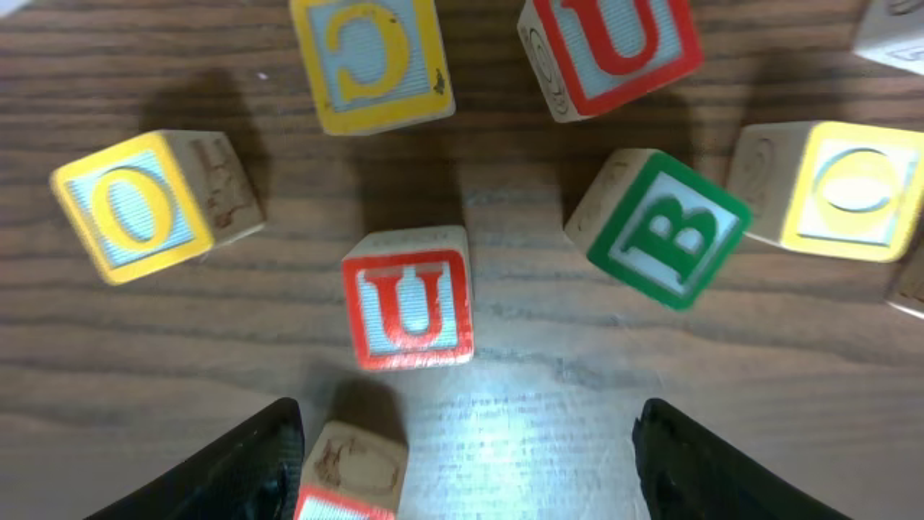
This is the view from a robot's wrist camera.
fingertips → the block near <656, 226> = 6.3 centimeters.
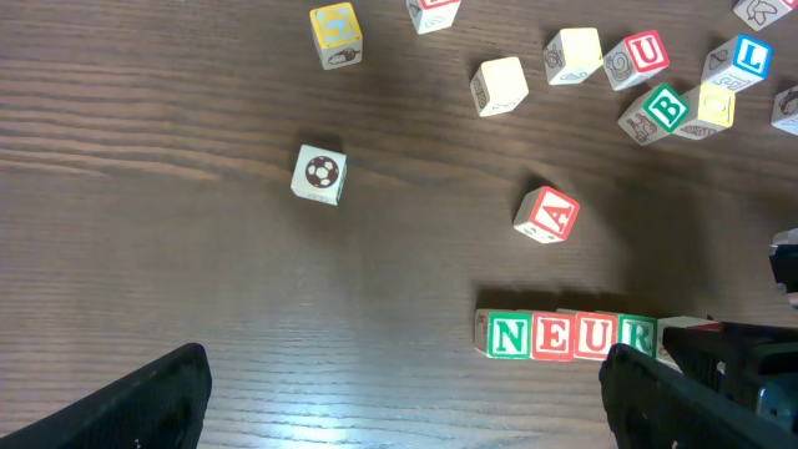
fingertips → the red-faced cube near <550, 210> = 21.6 centimeters.
